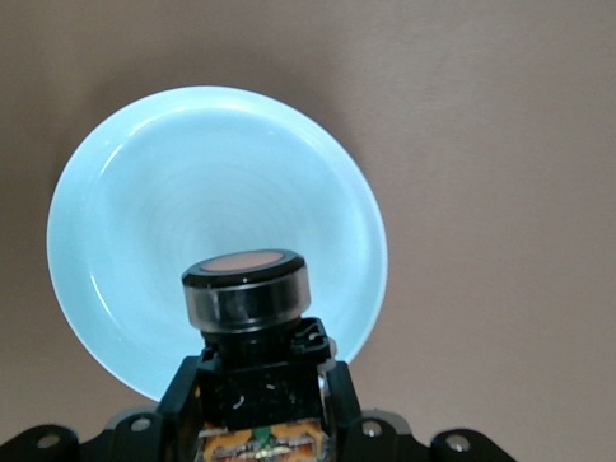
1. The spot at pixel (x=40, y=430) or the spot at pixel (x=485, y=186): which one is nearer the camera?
Of the spot at pixel (x=40, y=430) and the spot at pixel (x=485, y=186), nearest the camera position is the spot at pixel (x=40, y=430).
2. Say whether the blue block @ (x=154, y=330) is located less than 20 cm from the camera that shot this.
There isn't a blue block in this view.
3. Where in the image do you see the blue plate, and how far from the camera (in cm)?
(x=173, y=195), 27.1 cm
